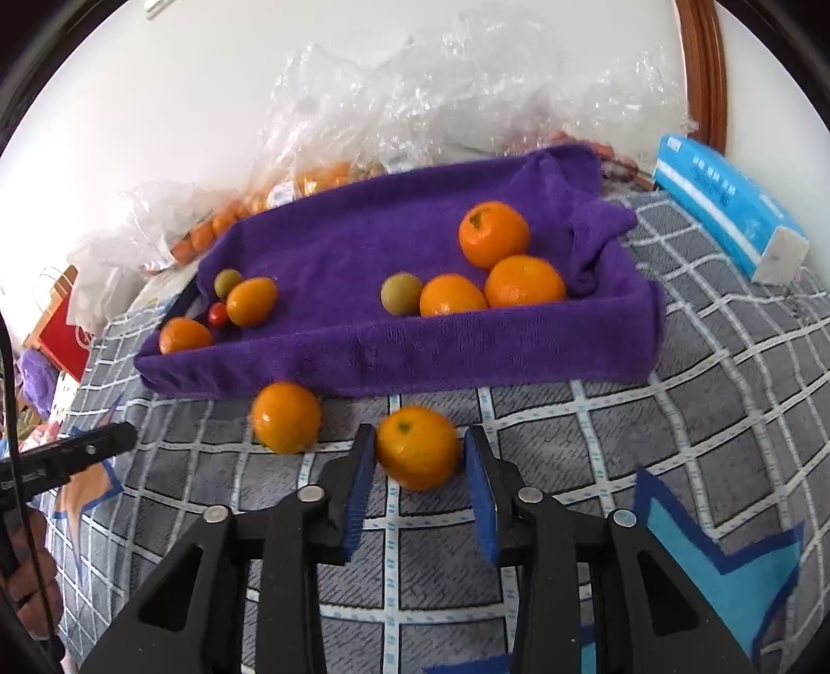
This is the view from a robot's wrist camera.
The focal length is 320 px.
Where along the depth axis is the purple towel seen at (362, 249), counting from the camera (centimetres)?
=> Somewhere near 24.0 centimetres.
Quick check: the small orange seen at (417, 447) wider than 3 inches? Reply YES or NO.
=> NO
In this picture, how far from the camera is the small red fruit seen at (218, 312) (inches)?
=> Looks like 7.8 inches.
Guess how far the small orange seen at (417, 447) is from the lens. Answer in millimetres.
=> About 100 millimetres.
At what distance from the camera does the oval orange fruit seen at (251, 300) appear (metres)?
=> Estimated at 0.191 metres.
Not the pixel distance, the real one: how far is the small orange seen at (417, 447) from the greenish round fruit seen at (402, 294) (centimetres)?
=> About 9.1 centimetres apart.
